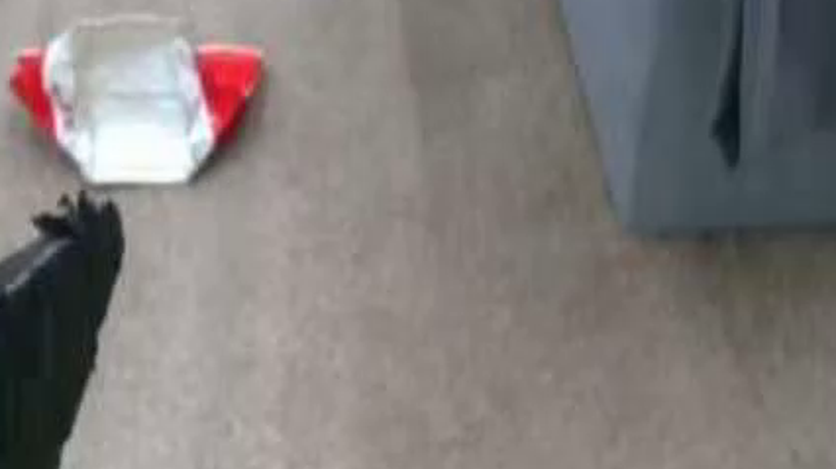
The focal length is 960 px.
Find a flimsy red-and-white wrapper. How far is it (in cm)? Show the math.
Location: (142, 103)
Edge pixels: (18, 100), (248, 100)
Apparent size = 248 - 18 = 230 px
Physical size ≈ 14.1 cm
Depth = focal length · physical size / apparent size = 960 · 14.1 / 230 = 58.9 cm
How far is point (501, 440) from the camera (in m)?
0.493
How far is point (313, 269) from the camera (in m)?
0.560
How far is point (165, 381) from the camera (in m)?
0.512
